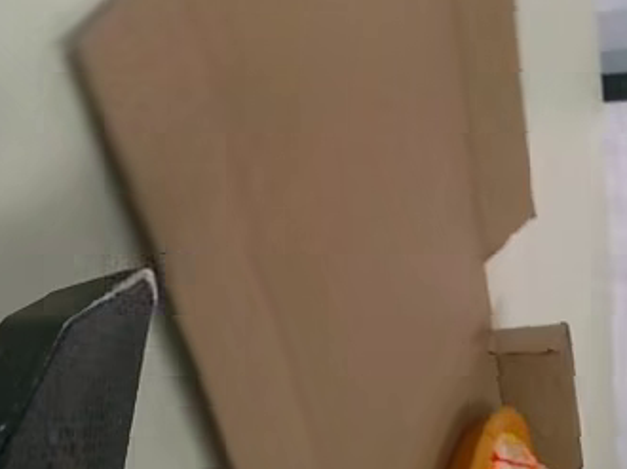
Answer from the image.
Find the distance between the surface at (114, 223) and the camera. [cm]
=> approx. 14.1 cm
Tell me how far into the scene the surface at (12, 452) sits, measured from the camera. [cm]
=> approx. 6.2 cm
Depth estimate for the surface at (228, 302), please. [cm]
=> approx. 16.7 cm
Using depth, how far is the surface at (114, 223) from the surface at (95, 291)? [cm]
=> approx. 5.6 cm
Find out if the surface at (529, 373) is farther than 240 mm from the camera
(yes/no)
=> yes
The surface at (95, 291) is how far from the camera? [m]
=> approx. 0.088 m
